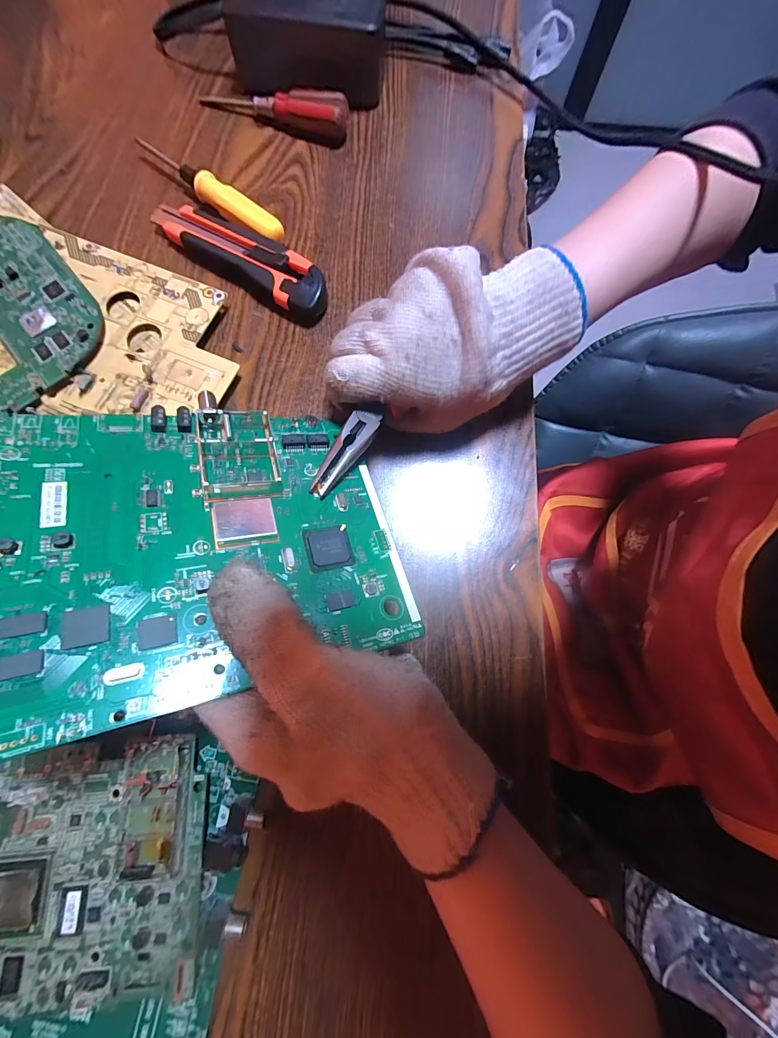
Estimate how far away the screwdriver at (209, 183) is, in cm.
29.1
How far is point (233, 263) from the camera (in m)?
0.267
